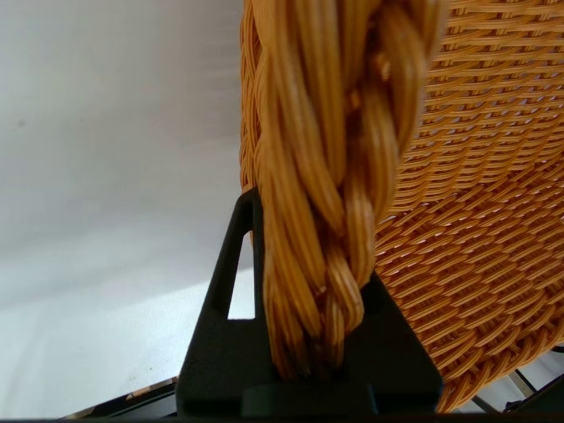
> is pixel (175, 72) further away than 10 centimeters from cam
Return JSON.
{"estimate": true}
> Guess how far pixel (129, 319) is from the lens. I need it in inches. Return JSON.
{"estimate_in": 9.1}
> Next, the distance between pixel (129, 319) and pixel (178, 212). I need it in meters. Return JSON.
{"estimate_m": 0.089}
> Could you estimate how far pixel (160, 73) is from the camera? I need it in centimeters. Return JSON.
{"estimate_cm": 14.2}
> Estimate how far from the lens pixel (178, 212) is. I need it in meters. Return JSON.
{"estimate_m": 0.191}
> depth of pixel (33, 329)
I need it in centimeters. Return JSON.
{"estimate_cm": 20.1}
